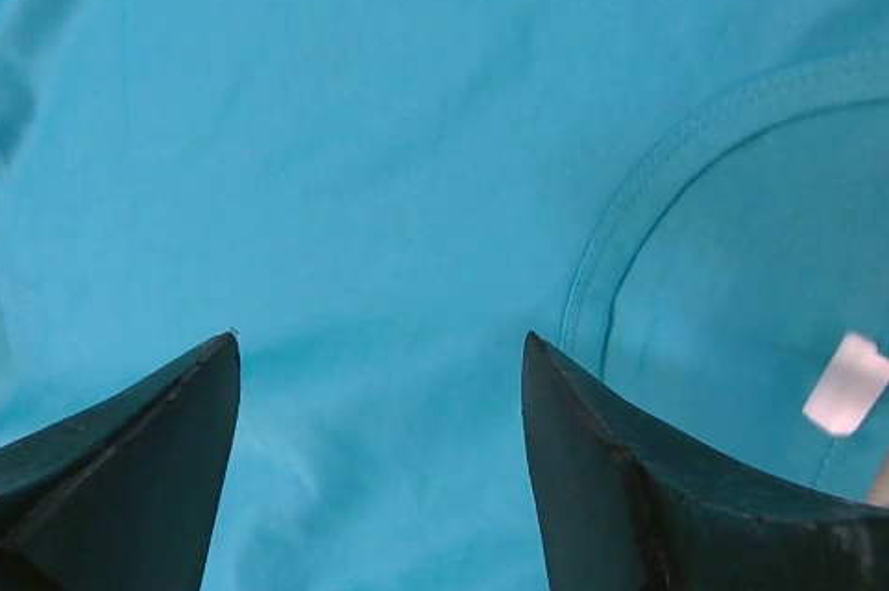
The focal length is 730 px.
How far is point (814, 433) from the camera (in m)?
0.21
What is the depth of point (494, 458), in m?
0.26
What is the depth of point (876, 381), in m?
0.20
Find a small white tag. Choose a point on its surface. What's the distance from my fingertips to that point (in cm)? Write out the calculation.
Where the fingertips would meet: at (377, 354), depth ~ 14.9 cm
Small white tag: at (858, 373), depth ~ 20.4 cm
Ahead = object depth - fingertip depth = 20.4 - 14.9 = 5.5 cm
Right of the fingertips ~ 13.4 cm
Down from the fingertips ~ 1.3 cm
Distance = sqrt(ahead**2 + right**2 + down**2) = sqrt(5.5**2 + 13.4**2 + 1.3**2) = 14.5 cm
